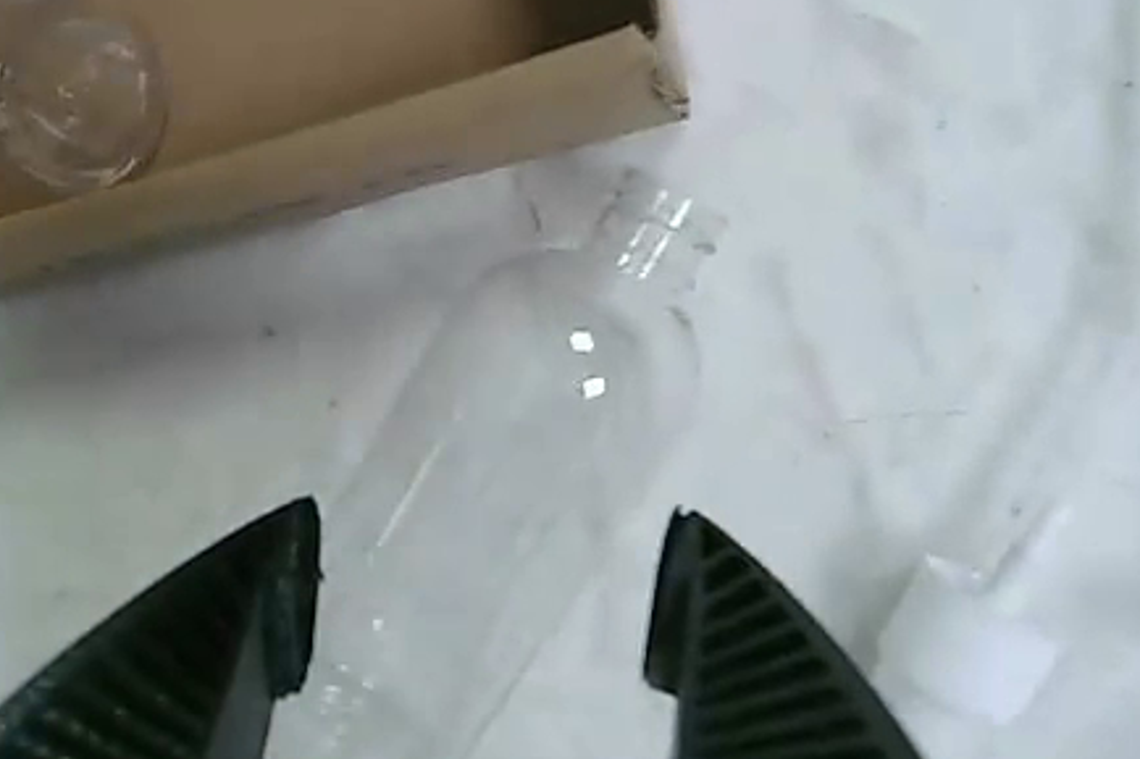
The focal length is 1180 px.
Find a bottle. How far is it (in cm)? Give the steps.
Pixel: (531, 426)
Edges: (387, 422), (598, 556)
Apparent size = √((598 − 387)² + (556 − 422)²) = 250 px
True size ≈ 4.6 cm
Depth = focal length × true size / apparent size = 1180 × 4.6 / 250 = 21.7 cm
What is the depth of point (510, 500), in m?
0.22
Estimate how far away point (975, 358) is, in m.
0.19
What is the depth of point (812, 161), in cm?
19.7
